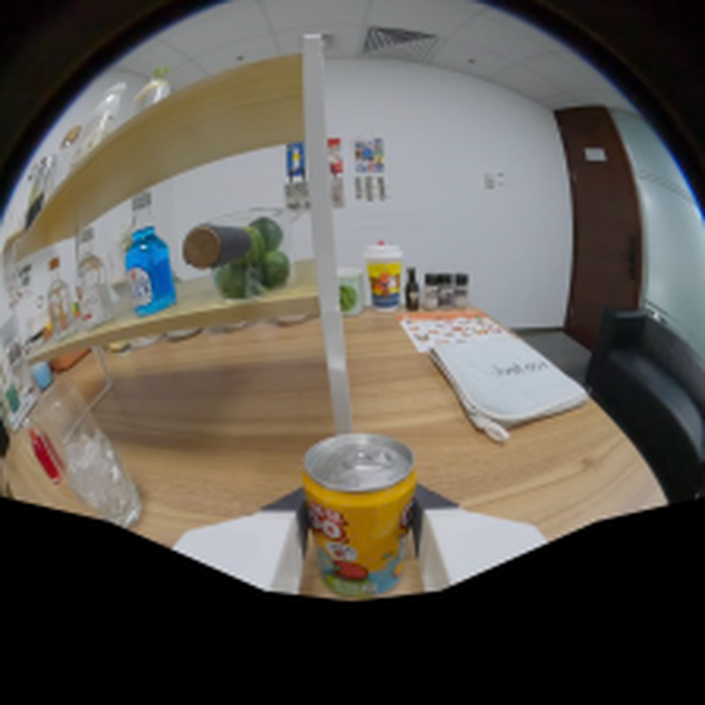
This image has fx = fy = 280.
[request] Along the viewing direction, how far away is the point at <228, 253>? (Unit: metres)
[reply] 0.107 metres
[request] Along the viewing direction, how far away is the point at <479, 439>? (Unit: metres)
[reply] 0.249 metres
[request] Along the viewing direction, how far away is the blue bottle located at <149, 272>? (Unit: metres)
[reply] 0.151 metres
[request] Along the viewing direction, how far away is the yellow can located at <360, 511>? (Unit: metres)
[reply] 0.088 metres
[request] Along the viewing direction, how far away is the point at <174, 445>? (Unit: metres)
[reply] 0.258 metres
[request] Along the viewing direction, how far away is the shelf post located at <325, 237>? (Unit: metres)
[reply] 0.136 metres
